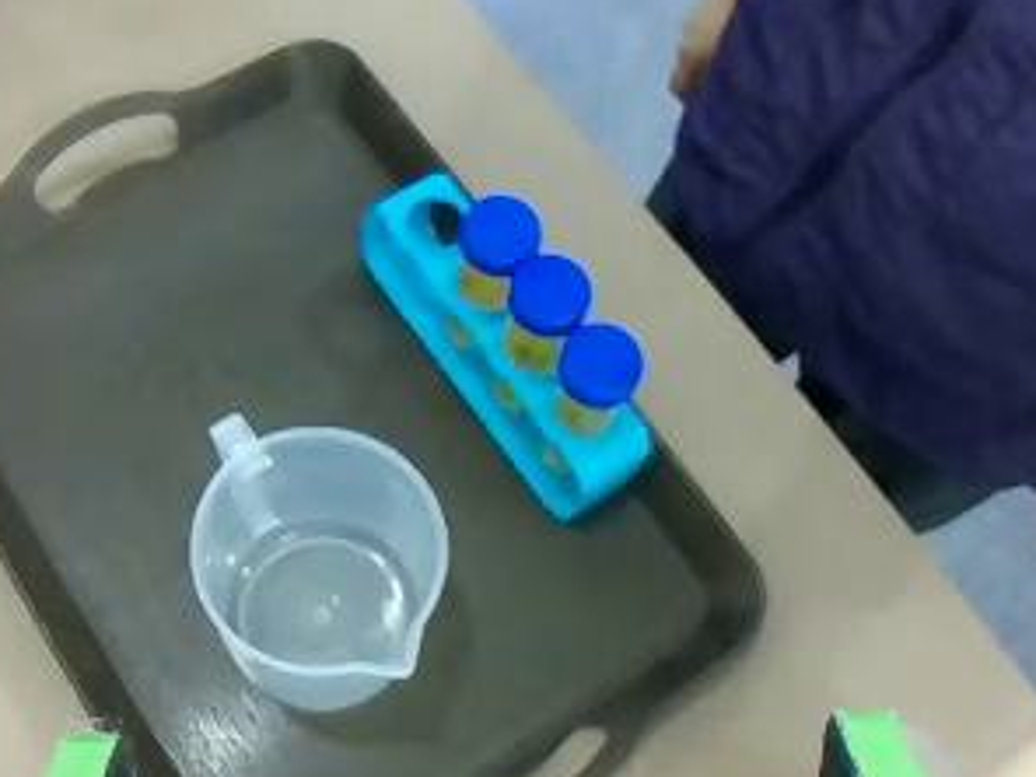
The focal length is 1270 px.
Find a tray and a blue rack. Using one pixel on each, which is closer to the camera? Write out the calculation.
Tray: at (75, 337), depth ≈ 61.4 cm
Blue rack: at (572, 474), depth ≈ 55.5 cm
Comparison: 55.5 < 61.4
Closer: blue rack
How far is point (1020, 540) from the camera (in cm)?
163.1
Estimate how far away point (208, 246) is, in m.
0.641
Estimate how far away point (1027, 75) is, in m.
0.508
